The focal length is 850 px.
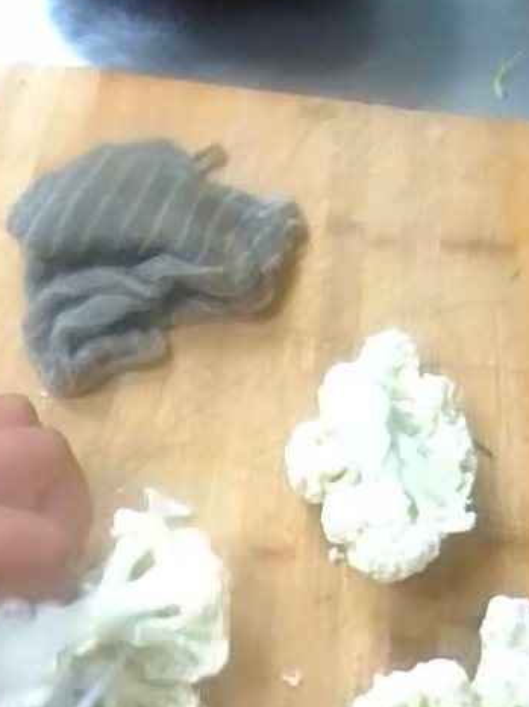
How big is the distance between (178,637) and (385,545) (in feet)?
0.263

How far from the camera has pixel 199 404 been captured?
0.396m

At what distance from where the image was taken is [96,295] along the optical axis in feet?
1.234

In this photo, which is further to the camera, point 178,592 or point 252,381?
point 252,381

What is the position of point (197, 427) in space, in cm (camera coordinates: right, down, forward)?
(-3.1, 3.3, 39.3)

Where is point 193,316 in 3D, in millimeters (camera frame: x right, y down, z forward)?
(-33, -17, 397)

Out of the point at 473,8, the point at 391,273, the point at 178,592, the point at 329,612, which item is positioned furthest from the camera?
the point at 473,8

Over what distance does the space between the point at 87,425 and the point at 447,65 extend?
435 mm

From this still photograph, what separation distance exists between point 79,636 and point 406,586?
150 millimetres

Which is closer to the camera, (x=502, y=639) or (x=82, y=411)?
(x=502, y=639)

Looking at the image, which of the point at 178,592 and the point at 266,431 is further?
the point at 266,431

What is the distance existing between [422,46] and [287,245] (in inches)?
12.92

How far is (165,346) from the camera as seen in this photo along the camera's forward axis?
396 millimetres

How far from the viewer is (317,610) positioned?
0.362 metres

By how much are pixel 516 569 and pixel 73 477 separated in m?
0.194

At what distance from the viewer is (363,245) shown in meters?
0.448

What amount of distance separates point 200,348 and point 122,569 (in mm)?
125

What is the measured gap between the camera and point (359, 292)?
43.6cm

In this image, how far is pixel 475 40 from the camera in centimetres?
63.7

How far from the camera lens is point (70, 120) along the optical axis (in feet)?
1.505

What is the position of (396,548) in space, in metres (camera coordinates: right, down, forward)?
(0.046, 0.068, 0.311)

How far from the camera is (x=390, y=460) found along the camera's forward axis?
331 millimetres

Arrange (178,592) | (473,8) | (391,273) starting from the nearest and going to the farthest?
(178,592) < (391,273) < (473,8)
